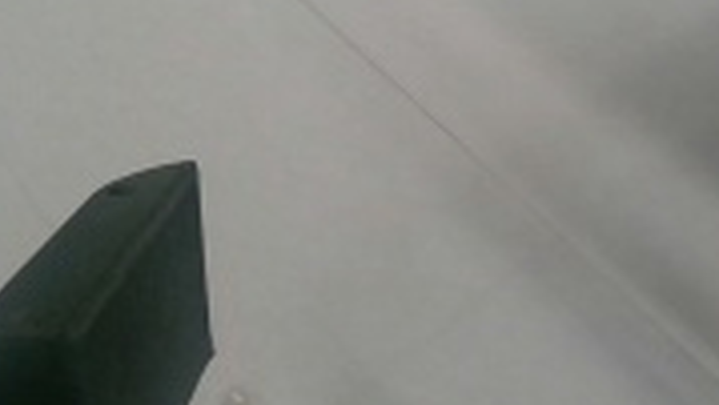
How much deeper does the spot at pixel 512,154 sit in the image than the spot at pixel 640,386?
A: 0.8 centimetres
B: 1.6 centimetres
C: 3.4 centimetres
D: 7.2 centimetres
C

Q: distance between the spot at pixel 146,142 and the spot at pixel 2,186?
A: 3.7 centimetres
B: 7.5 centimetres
A

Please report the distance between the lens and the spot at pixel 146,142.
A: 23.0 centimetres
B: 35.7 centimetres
A

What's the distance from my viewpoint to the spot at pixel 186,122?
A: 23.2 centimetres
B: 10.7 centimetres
A

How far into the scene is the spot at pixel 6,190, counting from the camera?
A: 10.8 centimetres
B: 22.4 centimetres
B

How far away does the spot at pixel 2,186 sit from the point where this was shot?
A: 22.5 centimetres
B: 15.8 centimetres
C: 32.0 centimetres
A

